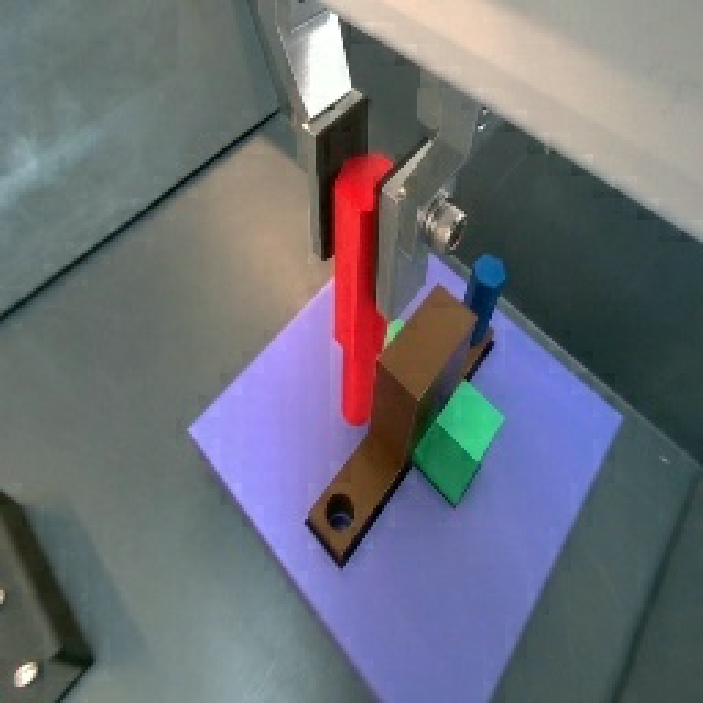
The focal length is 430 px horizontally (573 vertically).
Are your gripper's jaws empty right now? No, they're holding a red peg-like piece.
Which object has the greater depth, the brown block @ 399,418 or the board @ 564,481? board
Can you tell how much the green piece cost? No, I can't tell its price from a photo.
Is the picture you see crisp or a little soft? A little soft
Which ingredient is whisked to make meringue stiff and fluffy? Egg whites
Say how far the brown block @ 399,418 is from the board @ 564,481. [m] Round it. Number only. 0.13
